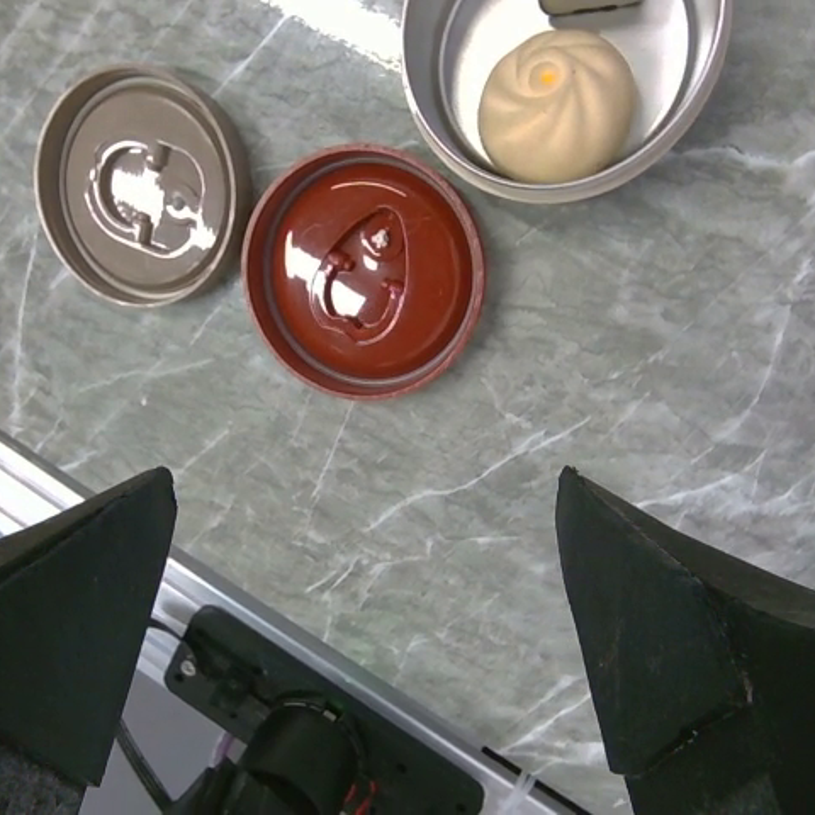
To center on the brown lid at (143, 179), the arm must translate left.
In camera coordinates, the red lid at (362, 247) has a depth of 0.318 metres.
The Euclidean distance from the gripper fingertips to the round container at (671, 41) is 0.228 metres.
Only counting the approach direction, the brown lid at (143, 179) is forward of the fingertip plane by 0.226 metres.
